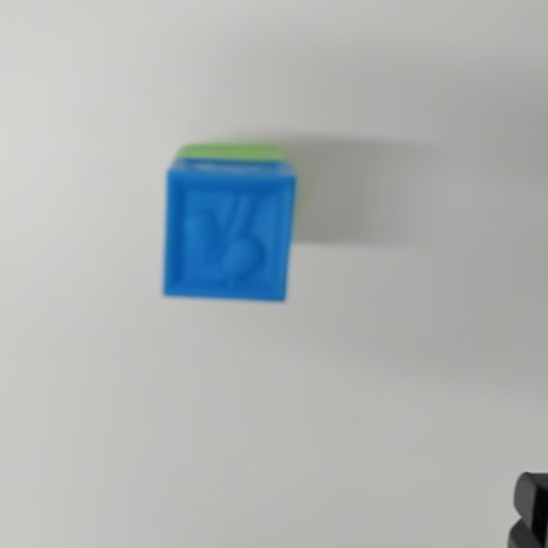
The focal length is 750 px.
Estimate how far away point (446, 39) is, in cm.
38.9
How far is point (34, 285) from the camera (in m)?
0.429
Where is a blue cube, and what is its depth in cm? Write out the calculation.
Pixel: (229, 207)
Opposite edges: (166, 218), (292, 224)
Span in the image = √((292 − 166)² + (224 − 218)²) = 126 px
True span ≈ 5.3 cm
Depth = focal length × true span / span in the image = 750 × 5.3 / 126 = 31.5 cm
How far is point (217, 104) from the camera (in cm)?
40.0
